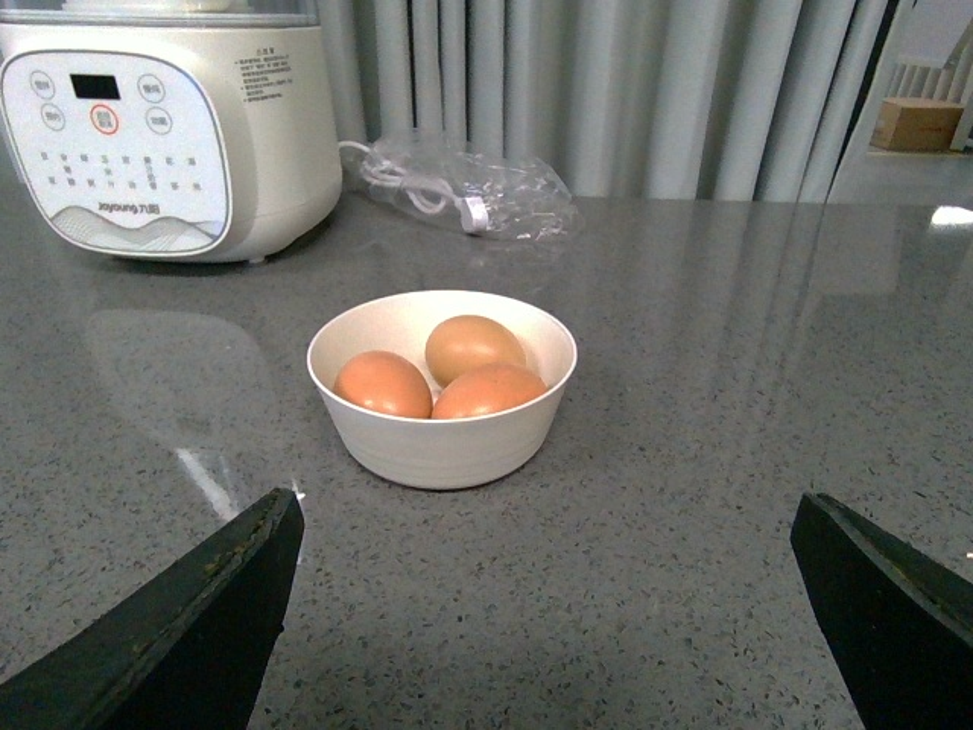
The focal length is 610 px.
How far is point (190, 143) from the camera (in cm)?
38.8
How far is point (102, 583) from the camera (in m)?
0.212
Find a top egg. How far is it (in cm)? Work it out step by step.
Pixel: (464, 342)
Opposite edges: (426, 358), (514, 334)
Size in the image = √((514 − 426)² + (358 − 334)²) = 91 px
Real size ≈ 4.4 cm
Depth = focal length × real size / size in the image = 610 × 4.4 / 91 = 29.5 cm
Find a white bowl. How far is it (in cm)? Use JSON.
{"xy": [417, 452], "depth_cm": 23.1}
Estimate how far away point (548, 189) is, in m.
0.546
